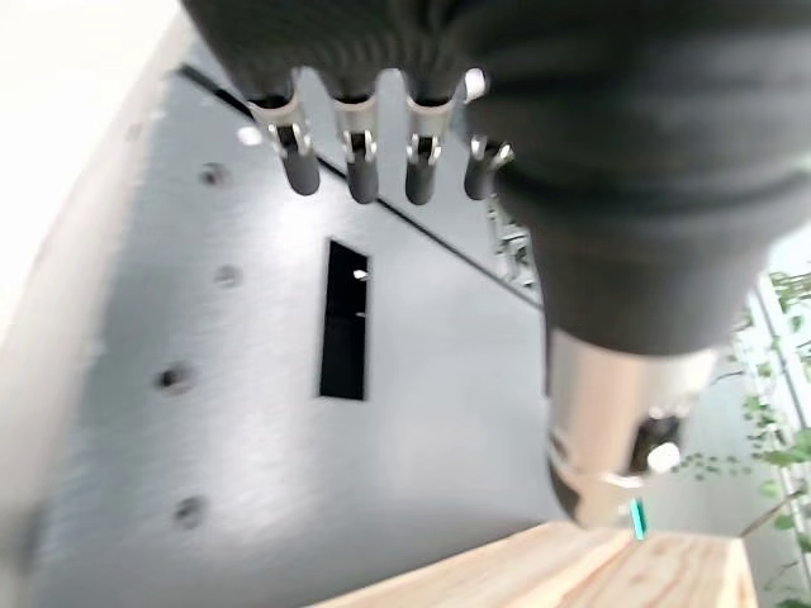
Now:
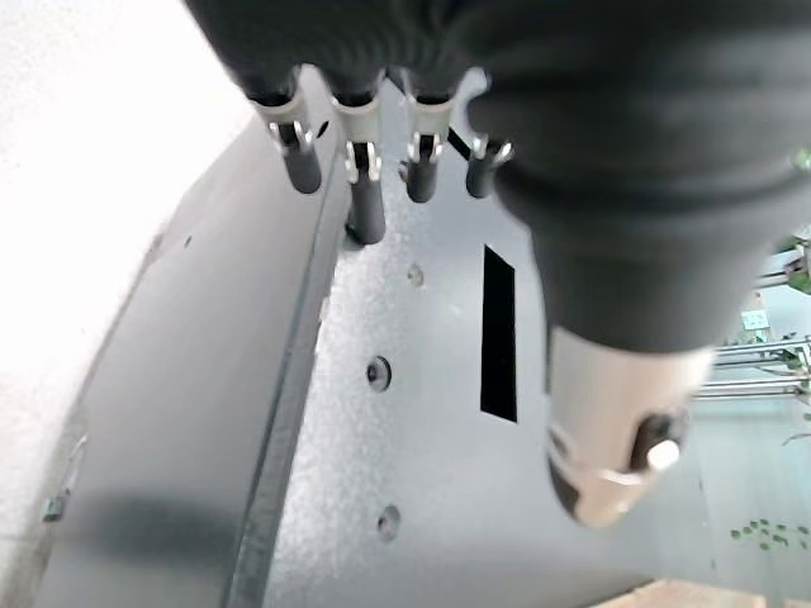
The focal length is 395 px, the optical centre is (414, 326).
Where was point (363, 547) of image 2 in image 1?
[152, 540]
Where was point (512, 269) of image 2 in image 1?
[365, 257]
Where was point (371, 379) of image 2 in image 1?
[167, 384]
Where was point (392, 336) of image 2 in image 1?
[193, 340]
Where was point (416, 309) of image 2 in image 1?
[228, 310]
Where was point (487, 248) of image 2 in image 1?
[332, 242]
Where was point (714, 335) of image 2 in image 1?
on the gripper
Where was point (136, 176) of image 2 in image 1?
[10, 179]
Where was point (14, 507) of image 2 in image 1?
out of view
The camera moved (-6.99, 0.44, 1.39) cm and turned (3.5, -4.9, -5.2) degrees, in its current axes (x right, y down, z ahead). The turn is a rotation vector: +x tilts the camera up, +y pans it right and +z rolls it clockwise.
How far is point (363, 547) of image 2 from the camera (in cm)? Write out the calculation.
In image 1: (152, 540)
Lens distortion: small
With the camera's turn undone = (152, 540) rotated by (-3.5, 4.9, 5.2) degrees = (172, 537)
Shift in x = 172 - 363 = -191 px
Pixels from centre = 172 - 414 = -242 px
Depth = (focal length * move right - pixels from centre * move ahead) / shift = (395 * (-6.99) - (-242) * 1.39) / (-191) = (-2761.05 - (-336.38)) / (-191) = -2424.67 / (-191) = 12.7 cm
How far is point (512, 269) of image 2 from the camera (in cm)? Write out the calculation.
In image 1: (365, 257)
Lens distortion: small
With the camera's turn undone = (365, 257) rotated by (-3.5, 4.9, 5.2) degrees = (405, 279)
Shift in x = 405 - 512 = -107 px
Pixels from centre = 405 - 414 = -9 px
Depth = (focal length * move right - pixels from centre * move ahead) / shift = (395 * (-6.99) - (-9) * 1.39) / (-107) = (-2761.05 - (-12.51)) / (-107) = -2748.54 / (-107) = 25.7 cm
